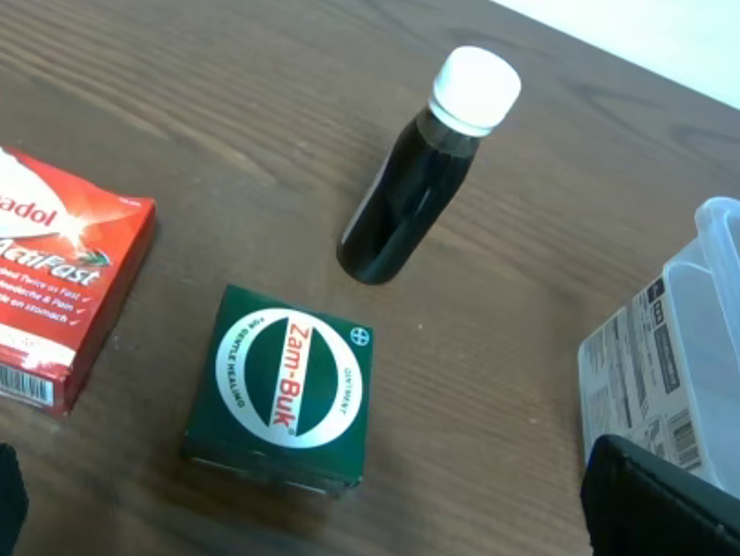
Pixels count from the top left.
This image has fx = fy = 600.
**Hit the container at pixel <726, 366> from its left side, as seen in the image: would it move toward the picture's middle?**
No

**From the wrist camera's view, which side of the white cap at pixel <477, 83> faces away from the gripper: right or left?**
Right

